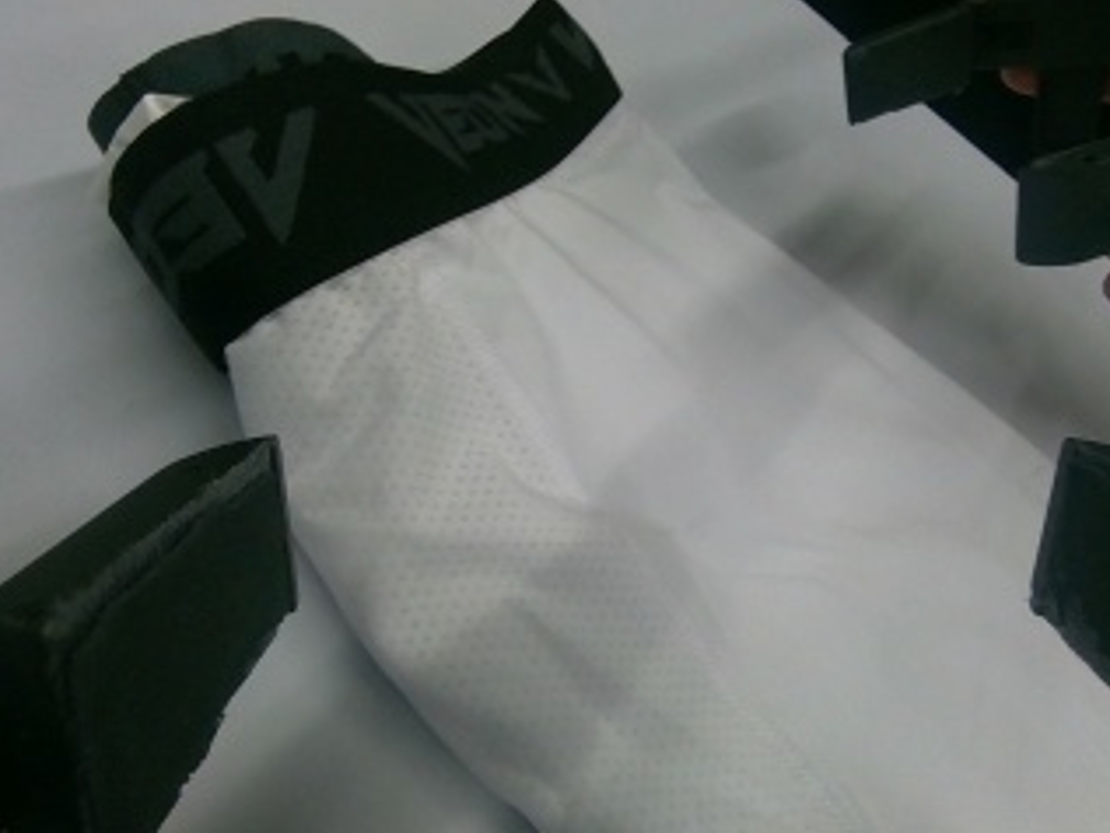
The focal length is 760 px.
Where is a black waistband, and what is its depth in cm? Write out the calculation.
Location: (330, 159)
Edge pixels: (315, 65), (412, 232)
Apparent size = sqrt((412 - 315)**2 + (232 - 65)**2) = 193 px
Real size ~ 3.4 cm
Depth = focal length * real size / apparent size = 760 * 3.4 / 193 = 13.4 cm
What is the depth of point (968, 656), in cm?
19.5
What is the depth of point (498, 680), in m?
0.130
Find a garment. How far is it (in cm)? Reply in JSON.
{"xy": [477, 327], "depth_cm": 15.3}
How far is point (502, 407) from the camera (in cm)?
14.7
